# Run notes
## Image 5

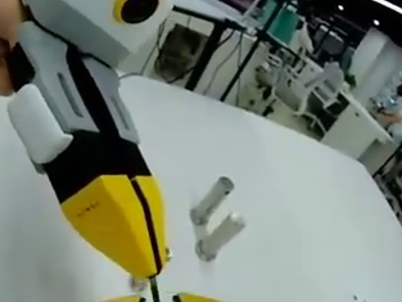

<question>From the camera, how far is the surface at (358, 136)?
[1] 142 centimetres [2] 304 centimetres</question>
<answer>[2] 304 centimetres</answer>
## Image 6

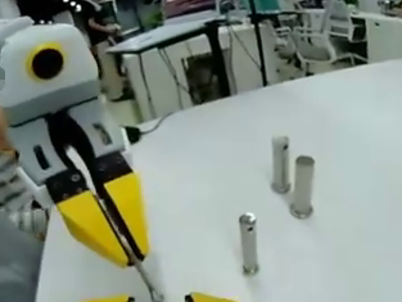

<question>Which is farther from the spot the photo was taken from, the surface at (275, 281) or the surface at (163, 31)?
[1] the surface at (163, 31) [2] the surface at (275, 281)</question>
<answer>[1] the surface at (163, 31)</answer>
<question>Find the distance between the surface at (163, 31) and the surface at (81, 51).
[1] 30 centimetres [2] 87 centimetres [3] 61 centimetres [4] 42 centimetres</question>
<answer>[3] 61 centimetres</answer>
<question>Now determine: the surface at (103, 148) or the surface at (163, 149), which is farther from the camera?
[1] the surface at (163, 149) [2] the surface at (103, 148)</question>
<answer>[1] the surface at (163, 149)</answer>
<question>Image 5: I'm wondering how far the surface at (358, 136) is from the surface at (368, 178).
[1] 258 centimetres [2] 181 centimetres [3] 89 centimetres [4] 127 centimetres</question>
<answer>[1] 258 centimetres</answer>
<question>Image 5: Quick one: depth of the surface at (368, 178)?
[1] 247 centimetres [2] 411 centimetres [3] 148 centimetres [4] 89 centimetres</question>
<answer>[4] 89 centimetres</answer>
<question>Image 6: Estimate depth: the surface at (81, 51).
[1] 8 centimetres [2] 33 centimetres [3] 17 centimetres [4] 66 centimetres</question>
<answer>[3] 17 centimetres</answer>
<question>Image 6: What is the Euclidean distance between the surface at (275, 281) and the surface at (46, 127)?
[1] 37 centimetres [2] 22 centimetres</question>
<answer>[2] 22 centimetres</answer>
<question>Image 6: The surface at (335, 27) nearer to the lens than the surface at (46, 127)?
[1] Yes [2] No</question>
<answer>[2] No</answer>
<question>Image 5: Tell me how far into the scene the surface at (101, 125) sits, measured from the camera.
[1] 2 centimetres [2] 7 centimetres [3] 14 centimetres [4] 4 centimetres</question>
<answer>[3] 14 centimetres</answer>
